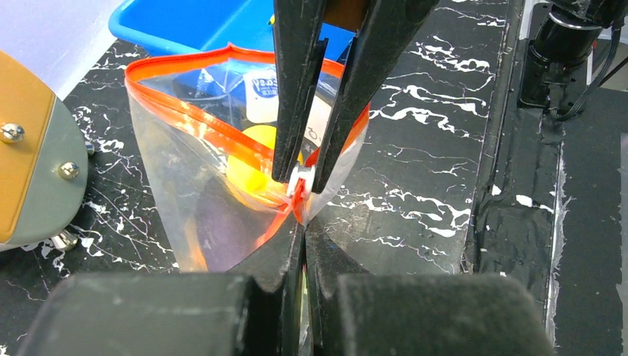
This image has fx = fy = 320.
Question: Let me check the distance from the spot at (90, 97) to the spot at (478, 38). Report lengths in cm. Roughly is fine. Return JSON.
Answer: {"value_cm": 65}

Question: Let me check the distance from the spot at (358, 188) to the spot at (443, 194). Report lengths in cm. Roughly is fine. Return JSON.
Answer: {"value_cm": 10}

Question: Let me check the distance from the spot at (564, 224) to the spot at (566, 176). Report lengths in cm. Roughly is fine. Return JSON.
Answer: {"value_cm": 6}

